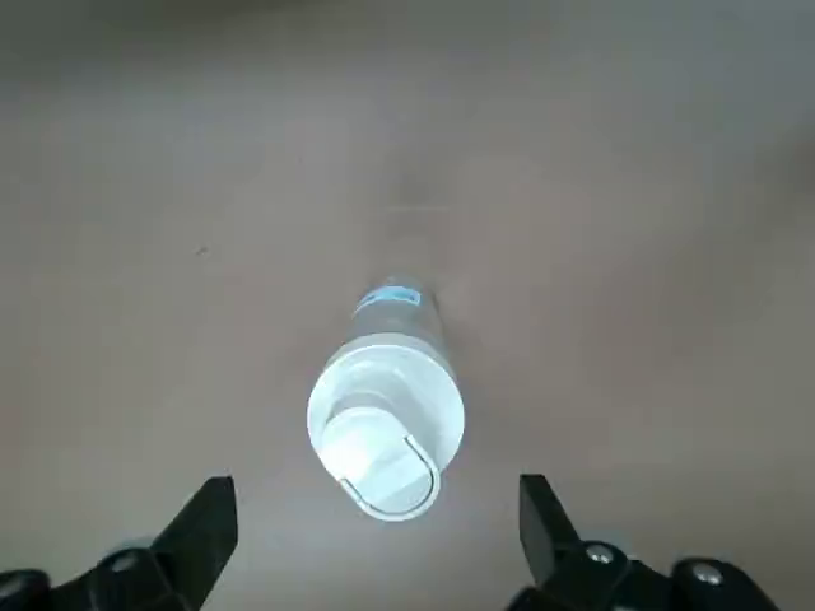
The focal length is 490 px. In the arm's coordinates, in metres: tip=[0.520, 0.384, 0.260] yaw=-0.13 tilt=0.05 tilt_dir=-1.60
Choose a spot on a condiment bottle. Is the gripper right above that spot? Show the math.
Condiment bottle: at (386, 420)
Where the gripper would land: (382, 480)
Offset right in the picture: about 0.002 m
Offset up in the picture: about 0.020 m
Picture right, in the arm's axes = (cos(yaw), sin(yaw)) = (cos(-0.13), sin(-0.13)) = (0.992, -0.130)
Picture up, in the arm's axes = (-sin(yaw), cos(yaw)) = (0.130, 0.992)
Move = offset right * picture right + offset up * picture up = 0.002 * (0.992, -0.130) + 0.020 * (0.130, 0.992) = (0.005, 0.020) m
New position = tip + move = (0.520, 0.384) + (0.005, 0.020) = (0.525, 0.404) m
Length of the move = sqrt(0.005^2 + 0.020^2) = 0.021 m
Lined up (within 0.02 m)? 0.021 >= 0.02, so no
